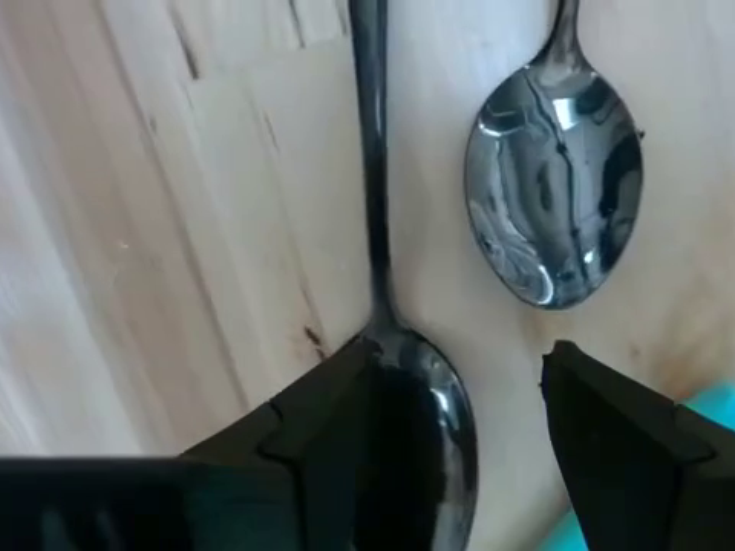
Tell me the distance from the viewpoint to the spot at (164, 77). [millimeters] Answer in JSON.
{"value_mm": 121}
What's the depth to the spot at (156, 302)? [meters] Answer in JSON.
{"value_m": 0.135}
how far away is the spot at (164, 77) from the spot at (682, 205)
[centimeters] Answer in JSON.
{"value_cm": 12.7}
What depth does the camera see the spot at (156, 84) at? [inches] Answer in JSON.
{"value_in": 4.8}
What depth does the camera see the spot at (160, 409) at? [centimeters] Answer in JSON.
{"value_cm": 14.2}
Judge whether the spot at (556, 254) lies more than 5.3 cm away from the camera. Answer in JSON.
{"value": true}
